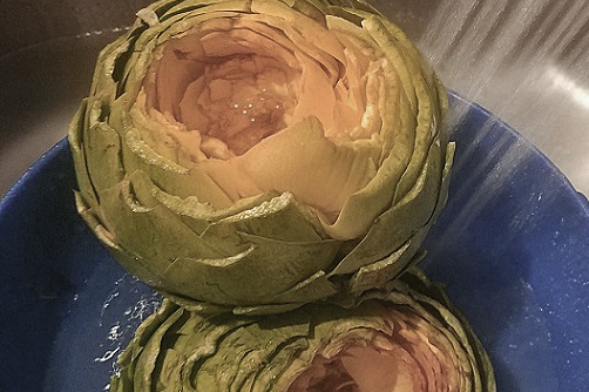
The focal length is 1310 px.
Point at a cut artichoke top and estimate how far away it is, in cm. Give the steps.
Position in the image: (263, 147)
Edge pixels: (73, 150), (446, 143)
Span in the image = √((446 - 73)² + (150 - 143)²) = 373 px
Real span ≈ 9.8 cm
Distance = focal length × real span / span in the image = 1310 × 9.8 / 373 = 34.4 cm
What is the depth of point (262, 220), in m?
0.33
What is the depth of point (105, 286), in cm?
45.0
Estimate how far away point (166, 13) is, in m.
0.35
